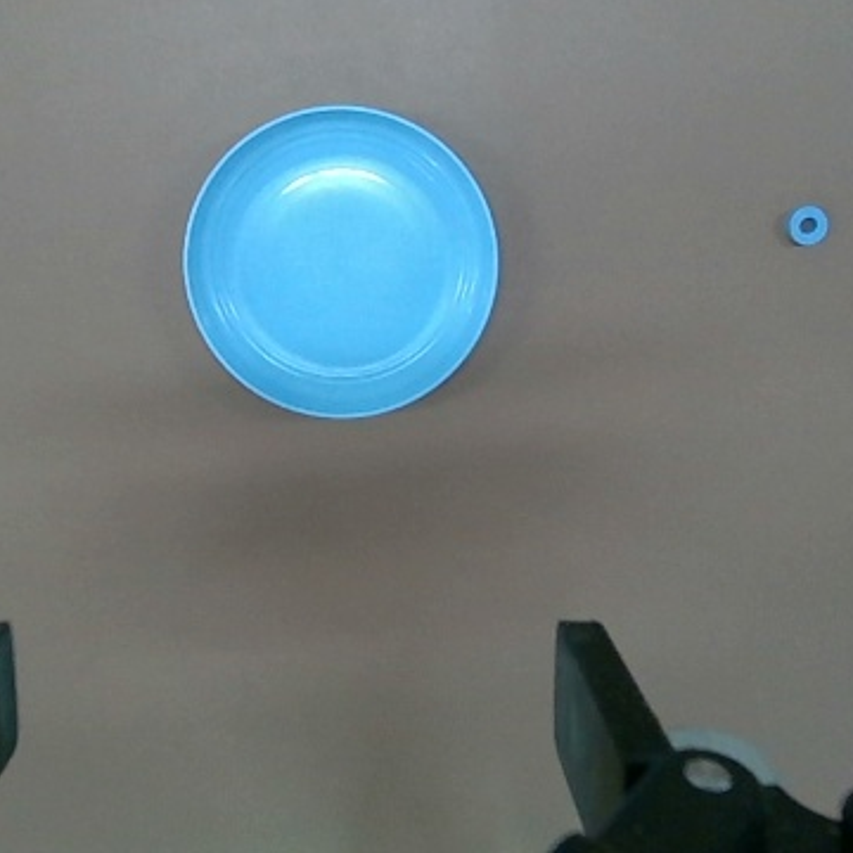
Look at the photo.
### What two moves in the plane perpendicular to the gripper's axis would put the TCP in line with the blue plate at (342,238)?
0.7 centimeters to the right, then 6.1 centimeters up.

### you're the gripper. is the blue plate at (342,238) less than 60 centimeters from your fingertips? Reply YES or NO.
YES.

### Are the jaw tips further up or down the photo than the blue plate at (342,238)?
Down.

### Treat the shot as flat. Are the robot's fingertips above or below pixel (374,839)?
Above.

